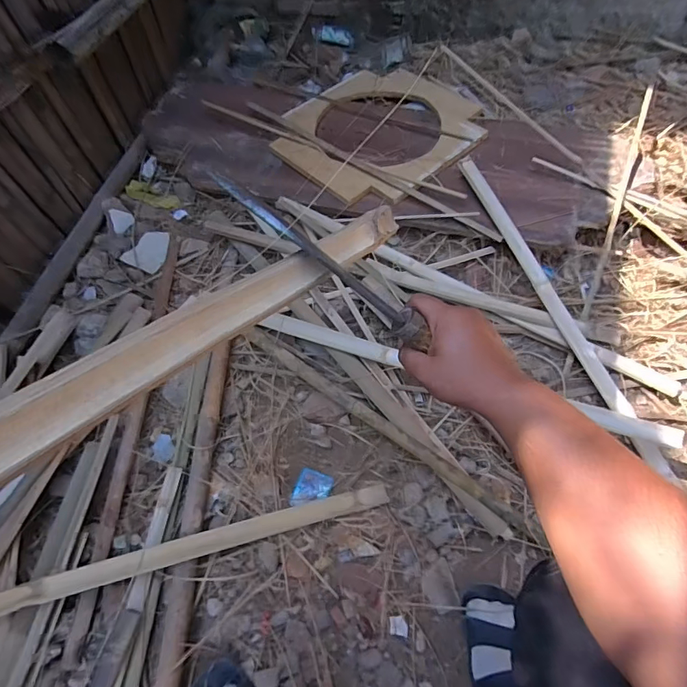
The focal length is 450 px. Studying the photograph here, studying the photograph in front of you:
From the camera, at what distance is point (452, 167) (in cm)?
104.8

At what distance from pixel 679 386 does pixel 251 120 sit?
118.4 centimetres

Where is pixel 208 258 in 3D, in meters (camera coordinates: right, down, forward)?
(-0.316, -0.200, 1.043)

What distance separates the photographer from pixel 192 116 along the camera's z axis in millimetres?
1239

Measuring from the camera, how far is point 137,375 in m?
0.258

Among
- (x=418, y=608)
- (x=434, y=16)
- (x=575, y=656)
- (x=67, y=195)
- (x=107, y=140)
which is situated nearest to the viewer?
(x=575, y=656)

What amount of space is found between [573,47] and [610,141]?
551 mm

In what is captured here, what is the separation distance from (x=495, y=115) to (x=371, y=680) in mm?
1270

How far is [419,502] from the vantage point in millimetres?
774

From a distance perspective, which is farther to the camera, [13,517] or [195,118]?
[195,118]

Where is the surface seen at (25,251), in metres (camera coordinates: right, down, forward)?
(-0.687, -0.199, 0.965)

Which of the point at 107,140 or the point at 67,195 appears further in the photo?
the point at 107,140

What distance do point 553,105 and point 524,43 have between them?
10.54 inches

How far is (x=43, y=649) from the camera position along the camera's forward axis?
64.1cm

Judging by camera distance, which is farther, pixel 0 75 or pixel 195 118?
pixel 195 118

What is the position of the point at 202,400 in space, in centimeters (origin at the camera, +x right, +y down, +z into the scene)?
(-26.5, 10.8, 84.0)

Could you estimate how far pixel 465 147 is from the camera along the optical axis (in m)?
1.088

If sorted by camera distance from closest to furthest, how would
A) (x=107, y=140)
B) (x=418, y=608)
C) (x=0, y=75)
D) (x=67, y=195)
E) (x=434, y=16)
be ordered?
(x=418, y=608), (x=0, y=75), (x=67, y=195), (x=107, y=140), (x=434, y=16)

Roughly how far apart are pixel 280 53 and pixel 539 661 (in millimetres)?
1671

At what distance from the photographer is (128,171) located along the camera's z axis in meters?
1.191

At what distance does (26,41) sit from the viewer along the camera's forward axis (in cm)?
89.1

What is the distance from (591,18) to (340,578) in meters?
1.669

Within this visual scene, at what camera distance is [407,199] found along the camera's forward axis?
40.67 inches
